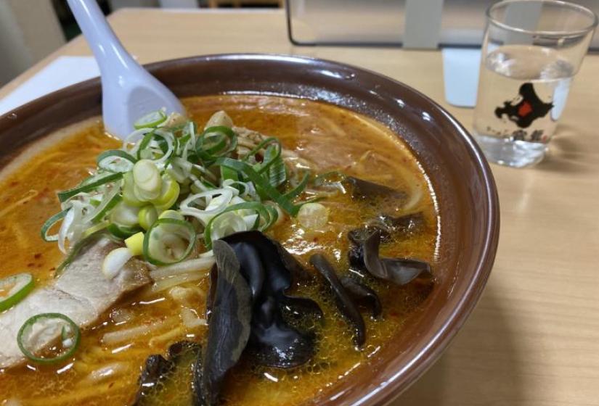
The real-world length of the glass base at pixel (511,151) comes to approximately 1.6 inches.
The picture puts the glass base at pixel (511,151) at a depth of 17.6 inches.
